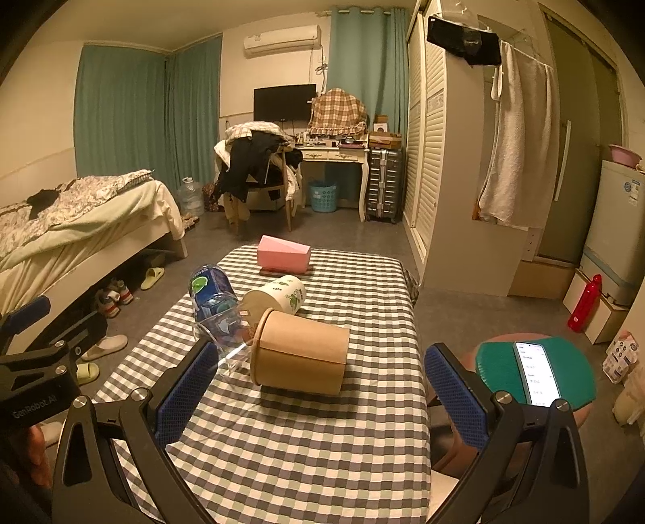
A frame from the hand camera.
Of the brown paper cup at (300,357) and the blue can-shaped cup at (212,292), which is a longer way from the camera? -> The blue can-shaped cup
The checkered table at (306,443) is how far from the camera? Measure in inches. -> 7.5 inches
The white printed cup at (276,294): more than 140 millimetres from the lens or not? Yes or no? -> Yes
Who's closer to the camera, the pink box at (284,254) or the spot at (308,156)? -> The pink box at (284,254)
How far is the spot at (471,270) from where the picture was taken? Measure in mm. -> 1194 millimetres
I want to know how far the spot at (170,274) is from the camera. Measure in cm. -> 140.6 centimetres
